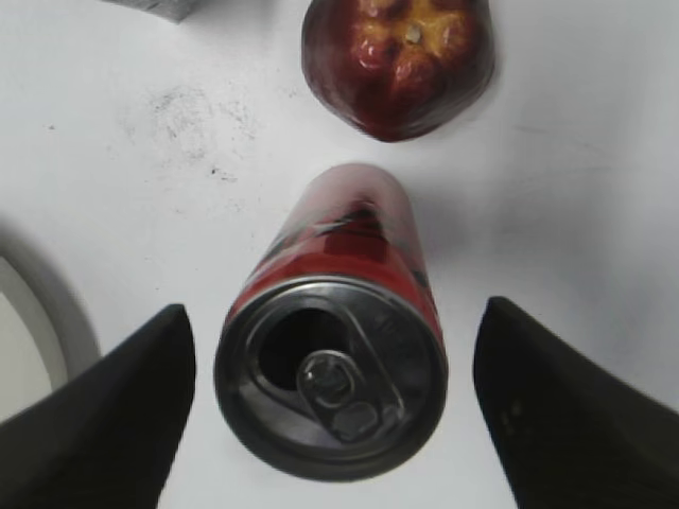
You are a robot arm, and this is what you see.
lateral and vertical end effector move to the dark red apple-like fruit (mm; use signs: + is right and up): [+20, +56]
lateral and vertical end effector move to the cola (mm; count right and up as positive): [-1, -3]
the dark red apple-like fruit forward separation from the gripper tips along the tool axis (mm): 68
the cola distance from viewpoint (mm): 118
